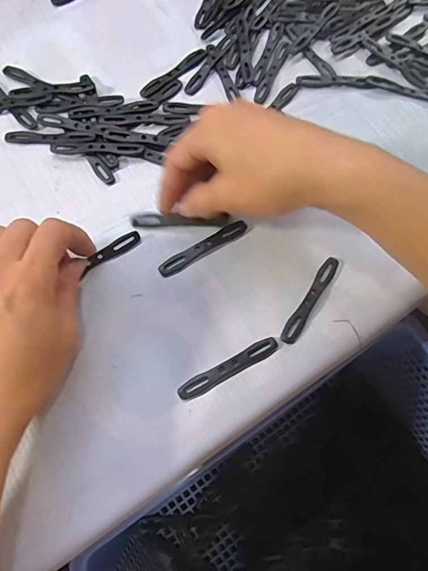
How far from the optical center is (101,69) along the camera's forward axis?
1.165 ft

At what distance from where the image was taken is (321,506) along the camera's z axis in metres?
0.388

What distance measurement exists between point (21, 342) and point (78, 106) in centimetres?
20.4

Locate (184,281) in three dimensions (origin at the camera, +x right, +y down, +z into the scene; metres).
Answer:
(-0.020, -0.002, 0.293)

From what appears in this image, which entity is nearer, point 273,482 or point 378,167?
point 378,167

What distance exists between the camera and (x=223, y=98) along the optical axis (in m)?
0.350

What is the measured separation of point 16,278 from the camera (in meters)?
0.227

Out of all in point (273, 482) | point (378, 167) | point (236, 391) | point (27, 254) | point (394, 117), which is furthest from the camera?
point (273, 482)

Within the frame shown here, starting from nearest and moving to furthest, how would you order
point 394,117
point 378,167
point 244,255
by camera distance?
point 378,167
point 244,255
point 394,117

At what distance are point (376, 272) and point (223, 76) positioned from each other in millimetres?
200

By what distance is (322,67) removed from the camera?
360mm

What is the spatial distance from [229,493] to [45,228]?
28.5 centimetres

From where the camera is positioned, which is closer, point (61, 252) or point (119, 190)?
point (61, 252)

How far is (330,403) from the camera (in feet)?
1.360

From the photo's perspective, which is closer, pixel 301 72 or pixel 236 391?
pixel 236 391

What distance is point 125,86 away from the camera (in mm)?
349

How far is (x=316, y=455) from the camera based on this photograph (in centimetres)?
40.0

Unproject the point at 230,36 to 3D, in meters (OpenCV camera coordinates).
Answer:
(0.014, -0.210, 0.366)

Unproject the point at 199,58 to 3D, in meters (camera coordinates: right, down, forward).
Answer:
(-0.012, -0.190, 0.362)

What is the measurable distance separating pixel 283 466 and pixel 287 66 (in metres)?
0.349

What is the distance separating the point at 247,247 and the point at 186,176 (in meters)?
0.064

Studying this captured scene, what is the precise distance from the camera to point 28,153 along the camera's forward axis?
1.069ft

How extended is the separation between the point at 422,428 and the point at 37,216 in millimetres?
368
